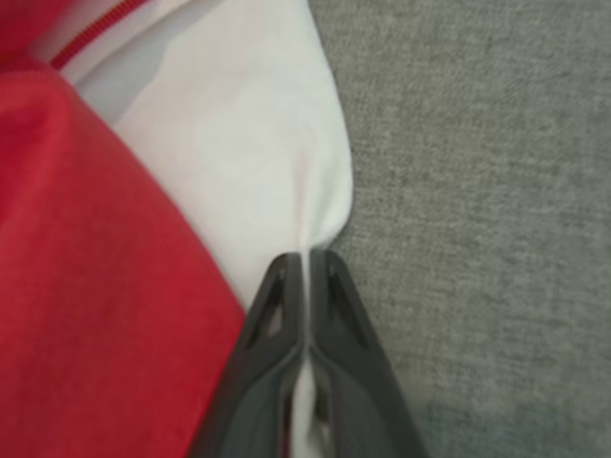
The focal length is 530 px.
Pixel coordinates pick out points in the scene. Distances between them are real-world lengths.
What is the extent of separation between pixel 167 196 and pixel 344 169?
3.2 centimetres

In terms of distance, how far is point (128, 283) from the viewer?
0.086 m

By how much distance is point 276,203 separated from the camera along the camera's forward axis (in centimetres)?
9.1

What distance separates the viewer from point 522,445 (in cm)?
7.5

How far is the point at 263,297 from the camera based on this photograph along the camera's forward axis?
7.7cm

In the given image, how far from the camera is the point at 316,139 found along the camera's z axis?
9.4 centimetres

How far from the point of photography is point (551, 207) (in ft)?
0.284

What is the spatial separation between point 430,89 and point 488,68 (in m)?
0.011

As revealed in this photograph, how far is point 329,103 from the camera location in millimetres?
97

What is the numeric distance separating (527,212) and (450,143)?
0.056 feet

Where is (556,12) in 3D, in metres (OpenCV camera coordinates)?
(0.047, -0.040, 0.100)

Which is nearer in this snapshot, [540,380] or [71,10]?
[540,380]

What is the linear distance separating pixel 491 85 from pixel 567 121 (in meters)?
0.014

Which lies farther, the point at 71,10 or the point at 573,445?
the point at 71,10

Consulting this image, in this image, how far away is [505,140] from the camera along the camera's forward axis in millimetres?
92

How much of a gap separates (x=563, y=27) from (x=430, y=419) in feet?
0.243

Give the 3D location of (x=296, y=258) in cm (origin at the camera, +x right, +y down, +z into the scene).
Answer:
(-0.1, 0.5, 8.4)

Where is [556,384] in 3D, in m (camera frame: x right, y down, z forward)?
(0.036, 0.022, 0.077)

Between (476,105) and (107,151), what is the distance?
0.065 meters

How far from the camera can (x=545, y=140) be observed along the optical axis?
0.298 feet
